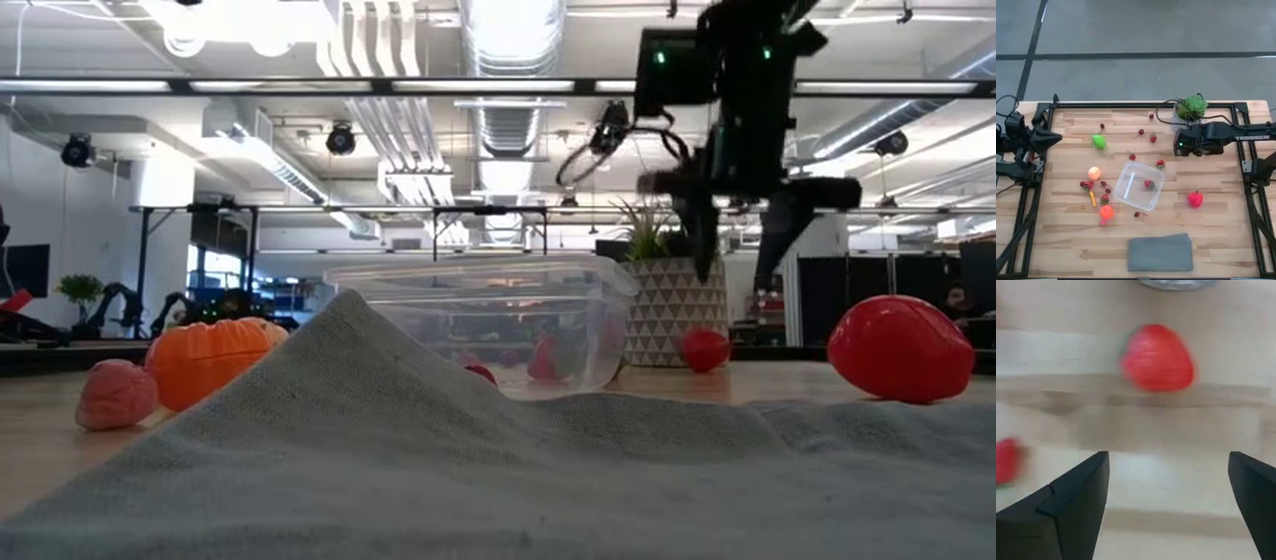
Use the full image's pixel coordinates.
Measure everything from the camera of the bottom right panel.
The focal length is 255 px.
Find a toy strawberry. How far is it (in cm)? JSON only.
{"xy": [1157, 359], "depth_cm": 15.1}
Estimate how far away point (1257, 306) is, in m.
0.184
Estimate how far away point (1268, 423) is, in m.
0.190
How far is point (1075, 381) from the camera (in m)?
0.193
